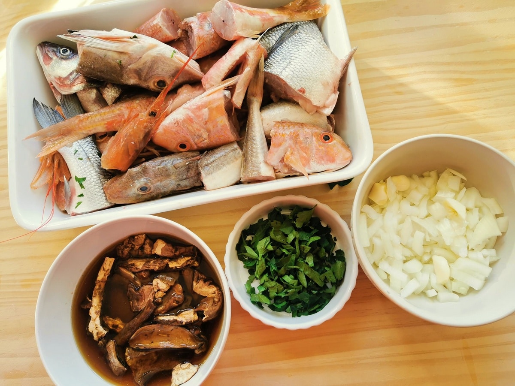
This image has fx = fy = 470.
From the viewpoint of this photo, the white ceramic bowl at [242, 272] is 339 millimetres away.
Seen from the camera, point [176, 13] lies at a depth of 345 millimetres.
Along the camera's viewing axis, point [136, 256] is 331 millimetres out.
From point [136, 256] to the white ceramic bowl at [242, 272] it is 76 millimetres.
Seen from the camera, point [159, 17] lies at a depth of 333 millimetres.
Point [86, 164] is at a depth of 338 millimetres.
